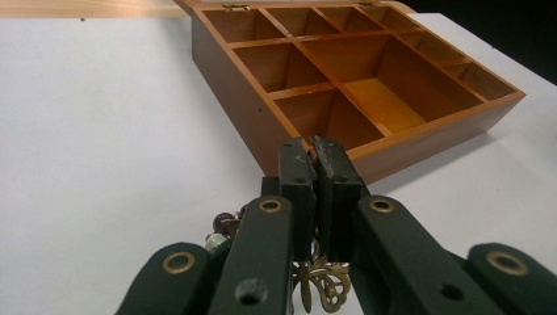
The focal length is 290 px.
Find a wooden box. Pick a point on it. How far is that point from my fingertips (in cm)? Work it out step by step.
Where the fingertips would meet: pixel (304, 173), depth ~ 11.2 cm
Wooden box: pixel (364, 79), depth ~ 32.3 cm
Ahead = object depth - fingertip depth = 32.3 - 11.2 = 21.1 cm
Right of the fingertips ~ 8.9 cm
Down from the fingertips ~ -9.5 cm
Straight-line distance = sqrt(ahead**2 + right**2 + down**2) = sqrt(21.1**2 + 8.9**2 + (-9.5)**2) = 24.8 cm
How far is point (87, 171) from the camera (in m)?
0.179
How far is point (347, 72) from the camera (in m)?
0.303
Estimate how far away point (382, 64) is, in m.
0.316
